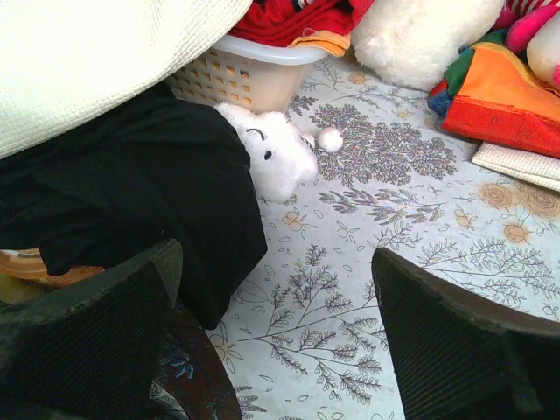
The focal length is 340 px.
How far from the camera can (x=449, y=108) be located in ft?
1.073

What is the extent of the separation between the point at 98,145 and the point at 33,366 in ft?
0.537

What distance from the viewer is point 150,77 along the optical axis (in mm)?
187

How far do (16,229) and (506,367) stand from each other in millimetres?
225

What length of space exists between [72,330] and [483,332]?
87 mm

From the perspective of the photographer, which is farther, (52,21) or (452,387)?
(52,21)

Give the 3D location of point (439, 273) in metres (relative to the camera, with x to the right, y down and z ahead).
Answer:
(0.126, 0.045, 0.266)

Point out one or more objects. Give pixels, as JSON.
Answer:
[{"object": "small white plush", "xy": [276, 153]}, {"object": "basket", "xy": [245, 74]}]

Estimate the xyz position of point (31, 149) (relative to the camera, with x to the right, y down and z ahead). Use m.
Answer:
(-0.141, -0.038, 0.190)

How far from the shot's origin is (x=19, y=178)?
188mm

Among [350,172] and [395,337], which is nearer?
[395,337]

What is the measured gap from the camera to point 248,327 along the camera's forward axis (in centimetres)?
24.1

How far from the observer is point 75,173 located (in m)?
0.186

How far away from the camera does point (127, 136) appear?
0.202 m

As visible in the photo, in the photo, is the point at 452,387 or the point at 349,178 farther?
the point at 349,178

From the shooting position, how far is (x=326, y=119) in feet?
1.182

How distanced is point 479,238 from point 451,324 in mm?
237

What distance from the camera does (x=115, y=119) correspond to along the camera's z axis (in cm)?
19.8
